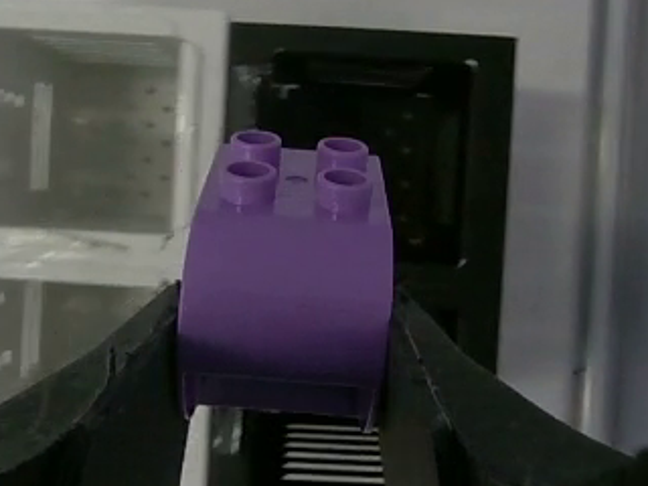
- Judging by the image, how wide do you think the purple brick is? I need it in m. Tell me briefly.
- roughly 0.034 meters
